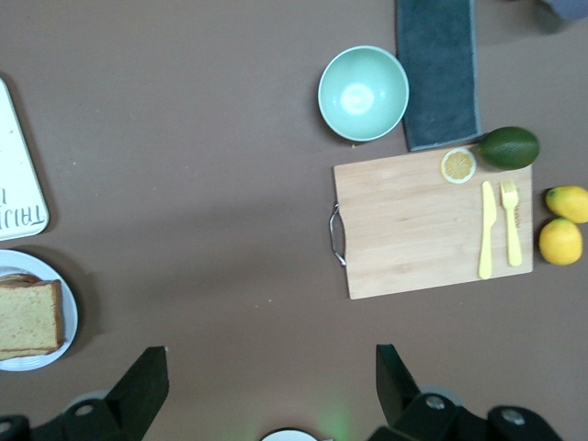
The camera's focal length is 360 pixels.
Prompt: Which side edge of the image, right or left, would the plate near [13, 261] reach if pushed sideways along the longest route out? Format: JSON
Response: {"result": "right"}

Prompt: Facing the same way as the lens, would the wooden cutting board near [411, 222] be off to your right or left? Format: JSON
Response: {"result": "right"}

